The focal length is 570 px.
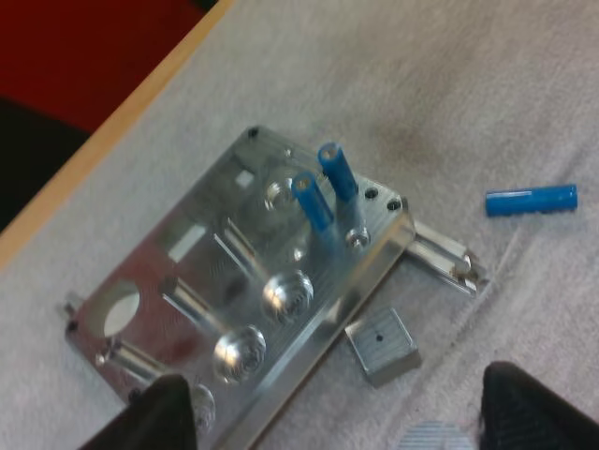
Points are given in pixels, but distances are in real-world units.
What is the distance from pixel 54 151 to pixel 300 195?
2.439ft

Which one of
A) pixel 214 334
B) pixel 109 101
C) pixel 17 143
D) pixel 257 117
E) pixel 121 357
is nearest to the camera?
pixel 121 357

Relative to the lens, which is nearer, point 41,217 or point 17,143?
point 41,217

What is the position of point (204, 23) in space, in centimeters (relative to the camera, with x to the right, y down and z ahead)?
(-13.7, -27.2, 73.9)

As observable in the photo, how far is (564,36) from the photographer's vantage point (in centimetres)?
53.0

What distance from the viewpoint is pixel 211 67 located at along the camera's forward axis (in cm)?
68.6

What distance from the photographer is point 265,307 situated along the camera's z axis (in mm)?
415

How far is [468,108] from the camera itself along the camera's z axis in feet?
1.718

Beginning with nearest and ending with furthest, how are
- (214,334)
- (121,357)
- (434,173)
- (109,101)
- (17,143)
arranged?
(121,357) → (214,334) → (434,173) → (17,143) → (109,101)

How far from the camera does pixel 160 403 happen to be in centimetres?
8.8

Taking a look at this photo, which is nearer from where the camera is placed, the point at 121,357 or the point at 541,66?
the point at 121,357

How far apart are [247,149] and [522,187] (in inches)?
9.24

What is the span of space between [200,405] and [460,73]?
1.254 ft

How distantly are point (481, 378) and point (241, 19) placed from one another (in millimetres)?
531

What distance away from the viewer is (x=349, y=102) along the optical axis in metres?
0.579

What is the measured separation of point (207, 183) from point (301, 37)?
0.255m

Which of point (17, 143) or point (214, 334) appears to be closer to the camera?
point (214, 334)

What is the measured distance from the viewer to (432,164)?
50.4cm

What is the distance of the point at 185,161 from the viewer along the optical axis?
0.614 metres

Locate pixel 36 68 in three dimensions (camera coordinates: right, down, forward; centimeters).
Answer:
(-43.8, -26.5, 91.7)

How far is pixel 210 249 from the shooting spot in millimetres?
460

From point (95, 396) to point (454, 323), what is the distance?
308 millimetres

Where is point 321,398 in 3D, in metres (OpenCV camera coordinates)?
(0.008, 0.122, 0.425)
